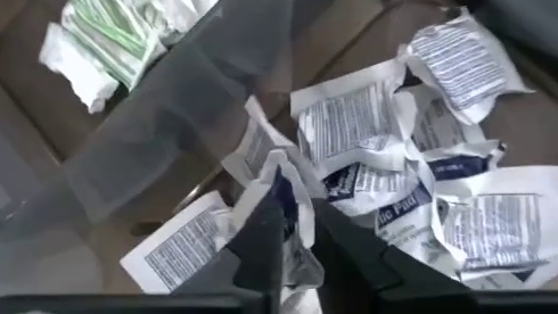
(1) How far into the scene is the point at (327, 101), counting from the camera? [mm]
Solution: 146
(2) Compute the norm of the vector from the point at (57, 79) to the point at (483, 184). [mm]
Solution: 198
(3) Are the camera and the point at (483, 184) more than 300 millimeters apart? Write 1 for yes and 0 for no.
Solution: 0
